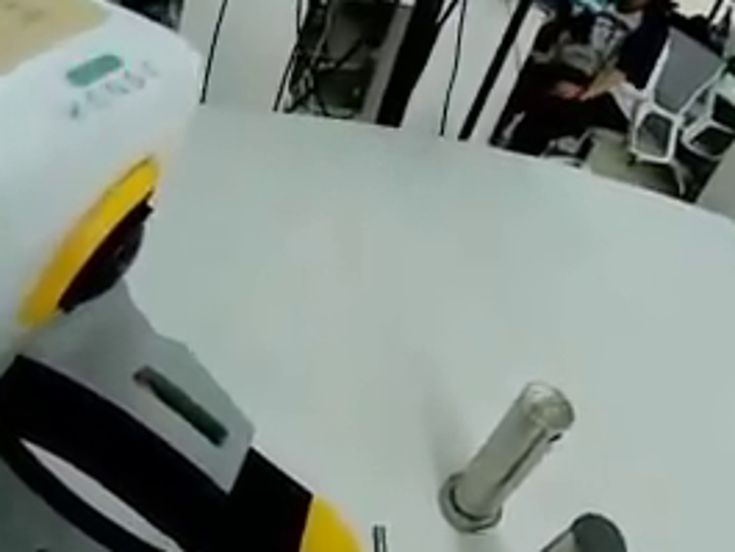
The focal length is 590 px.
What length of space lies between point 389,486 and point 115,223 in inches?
6.91

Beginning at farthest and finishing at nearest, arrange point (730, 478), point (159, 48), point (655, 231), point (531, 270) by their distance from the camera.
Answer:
point (655, 231) > point (531, 270) > point (730, 478) > point (159, 48)

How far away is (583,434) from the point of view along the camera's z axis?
0.266m

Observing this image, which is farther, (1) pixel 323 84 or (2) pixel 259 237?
(1) pixel 323 84

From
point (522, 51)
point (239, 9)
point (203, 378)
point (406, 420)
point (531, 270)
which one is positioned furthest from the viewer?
point (522, 51)

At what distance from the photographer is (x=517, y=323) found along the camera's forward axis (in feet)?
1.051

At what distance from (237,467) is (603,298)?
0.314 m

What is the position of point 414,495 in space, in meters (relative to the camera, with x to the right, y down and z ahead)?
(0.018, 0.083, 0.211)

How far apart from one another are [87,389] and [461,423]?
0.578 ft

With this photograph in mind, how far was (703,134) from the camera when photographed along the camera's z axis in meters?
3.112

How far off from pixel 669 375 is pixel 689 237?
28.1 cm

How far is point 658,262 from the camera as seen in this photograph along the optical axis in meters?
0.463

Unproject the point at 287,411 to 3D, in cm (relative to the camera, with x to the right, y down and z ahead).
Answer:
(-3.2, 5.3, 22.5)

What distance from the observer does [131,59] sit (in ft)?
0.195

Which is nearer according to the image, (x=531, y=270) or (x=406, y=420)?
(x=406, y=420)

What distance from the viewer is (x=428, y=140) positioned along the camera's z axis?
49.5 centimetres

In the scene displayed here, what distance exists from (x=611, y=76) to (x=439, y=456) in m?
2.224

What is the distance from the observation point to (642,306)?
0.389m

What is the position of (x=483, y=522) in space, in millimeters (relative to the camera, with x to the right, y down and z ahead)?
(45, 91, 203)

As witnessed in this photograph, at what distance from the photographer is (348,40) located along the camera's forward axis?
2.390 m

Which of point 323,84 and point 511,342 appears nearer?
point 511,342

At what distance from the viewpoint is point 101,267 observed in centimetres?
6.6
